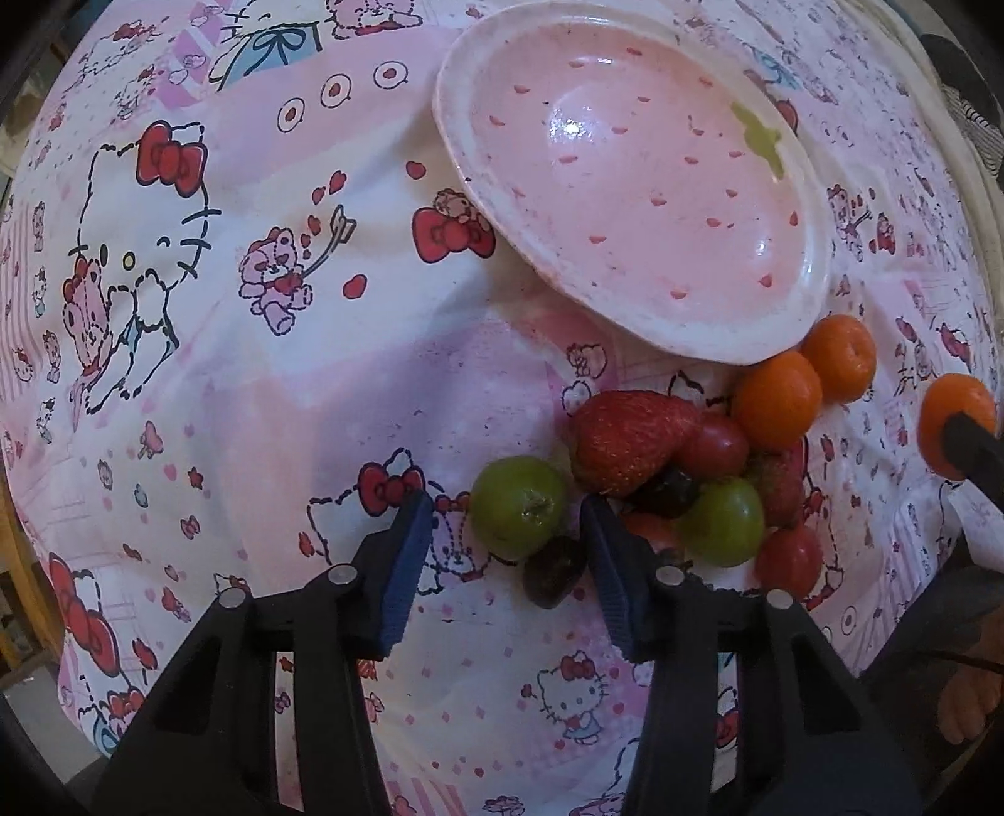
Query: What's the grasp width for the green fruit at pixel column 519, row 504?
Result: 2.9cm, roughly.
Query: Which of these two is further from the camera: the strawberry, the pink strawberry-shaped bowl?
Result: It's the pink strawberry-shaped bowl.
Query: What's the as-the-crow-flies distance from the green fruit at pixel column 519, row 504 to the dark fruit at pixel column 555, row 569?
Result: About 2.5cm apart.
